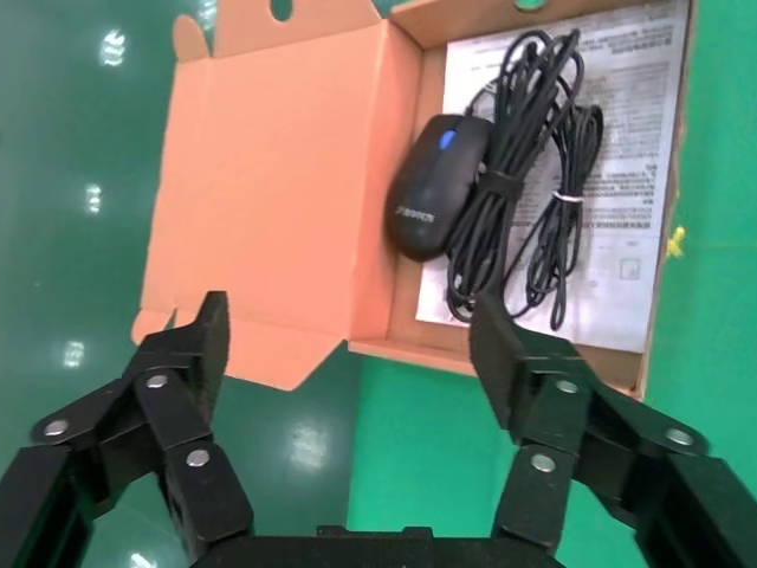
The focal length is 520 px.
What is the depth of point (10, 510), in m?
0.082
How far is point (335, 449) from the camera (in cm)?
40.4
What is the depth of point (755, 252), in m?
0.260
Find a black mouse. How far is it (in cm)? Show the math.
Pixel: (429, 189)
Edge pixels: (402, 252), (463, 115)
Span in the image = √((463 − 402)² + (252 − 115)²) = 150 px
True span ≈ 9.8 cm
Depth = focal length × true span / span in the image = 520 × 9.8 / 150 = 34.0 cm
